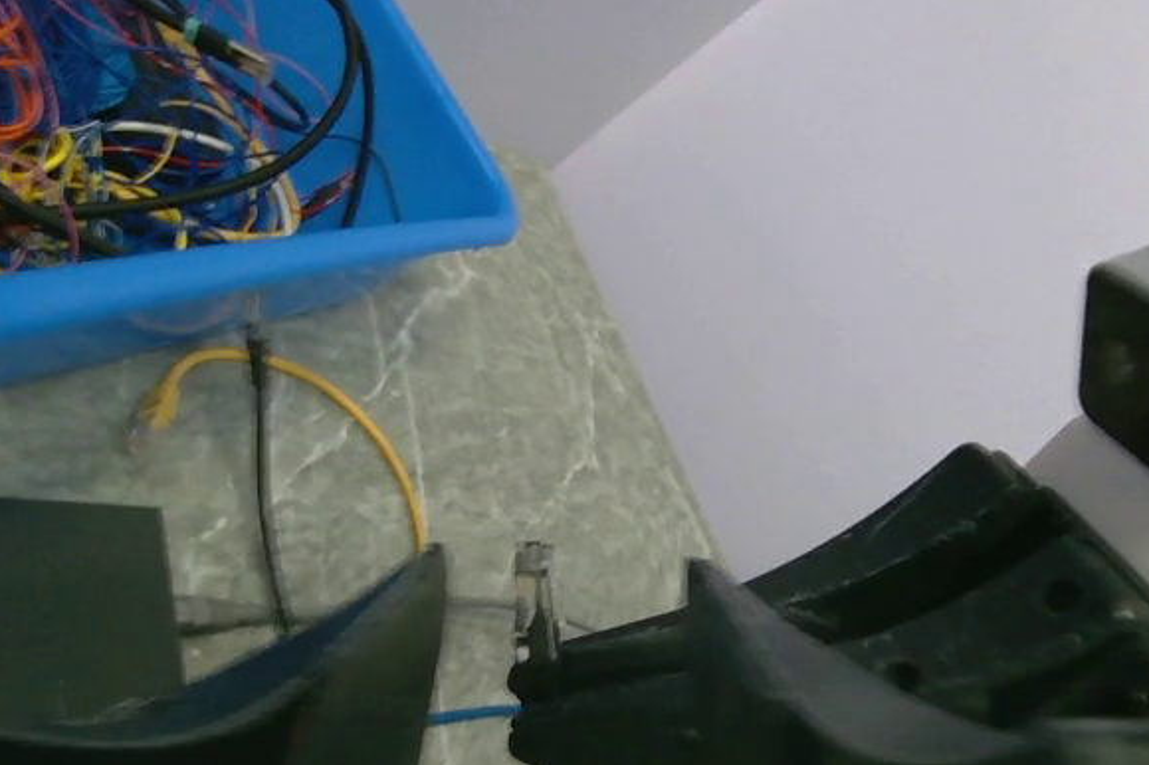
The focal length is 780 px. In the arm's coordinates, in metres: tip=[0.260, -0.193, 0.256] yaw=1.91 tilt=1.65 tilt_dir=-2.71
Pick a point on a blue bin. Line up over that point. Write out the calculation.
Blue bin: pixel (76, 316)
Spot straight below the gripper: (537, 585)
Offset right in the picture ≈ -0.091 m
Offset up in the picture ≈ 0.097 m
Picture right, in the arm's axes = (cos(yaw), sin(yaw)) = (cos(1.91), sin(1.91)) = (-0.333, 0.943)
Picture up, in the arm's axes = (-sin(yaw), cos(yaw)) = (-0.943, -0.333)
Move = offset right × picture right + offset up × picture up = -0.091 × (-0.333, 0.943) + 0.097 × (-0.943, -0.333) = (-0.061, -0.118) m
Goal = tip + move = (0.260, -0.193) + (-0.061, -0.118) = (0.199, -0.311) m
Length of the move = √((-0.061)² + (-0.118)²) = 0.133 m
Already lined up (within 0.02 m)? 0.133 ≥ 0.02, so no
